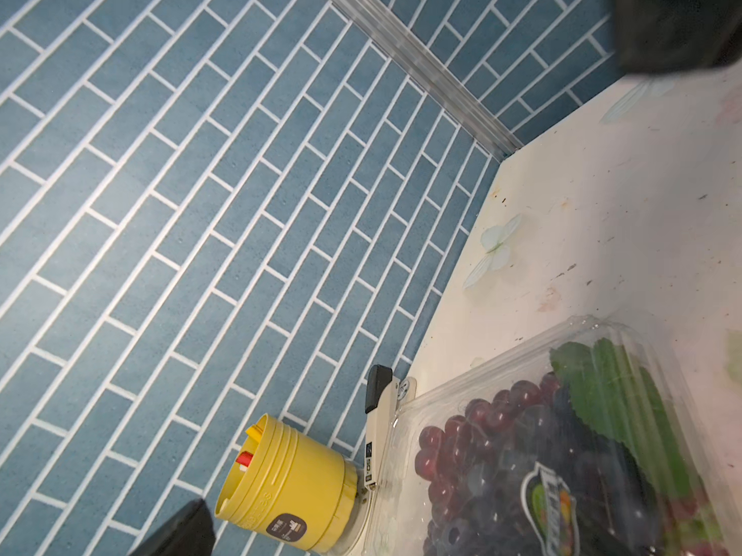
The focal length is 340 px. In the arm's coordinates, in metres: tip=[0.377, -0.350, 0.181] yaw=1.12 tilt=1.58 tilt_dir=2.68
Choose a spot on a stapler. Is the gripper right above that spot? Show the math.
Stapler: at (379, 420)
Spot straight below the gripper: below the picture
Gap right in the picture ~ -0.162 m
Gap up in the picture ~ 0.250 m
Picture right, in the arm's axes = (cos(yaw), sin(yaw)) = (cos(1.12), sin(1.12)) = (0.436, 0.900)
Picture up, in the arm's axes = (-sin(yaw), cos(yaw)) = (-0.900, 0.436)
Move = gap right * picture right + gap up * picture up = -0.162 * (0.436, 0.900) + 0.250 * (-0.900, 0.436) = (-0.296, -0.037) m
Target = tip + move = (0.377, -0.350) + (-0.296, -0.037) = (0.081, -0.387) m
Distance to move = sqrt((-0.296)**2 + (-0.037)**2) = 0.298 m
Lined up (within 0.02 m)? 0.298 >= 0.02, so no
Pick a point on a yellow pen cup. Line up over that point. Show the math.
Yellow pen cup: at (291, 488)
Spot straight below the gripper: below the picture
Gap right in the picture ~ -0.242 m
Gap up in the picture ~ 0.186 m
Picture right, in the arm's axes = (cos(yaw), sin(yaw)) = (cos(1.12), sin(1.12)) = (0.436, 0.900)
Picture up, in the arm's axes = (-sin(yaw), cos(yaw)) = (-0.900, 0.436)
Move = gap right * picture right + gap up * picture up = -0.242 * (0.436, 0.900) + 0.186 * (-0.900, 0.436) = (-0.273, -0.137) m
Target = tip + move = (0.377, -0.350) + (-0.273, -0.137) = (0.104, -0.487) m
Distance to move = sqrt((-0.273)**2 + (-0.137)**2) = 0.305 m
Lined up to begin with (within 0.02 m)? 0.305 >= 0.02, so no
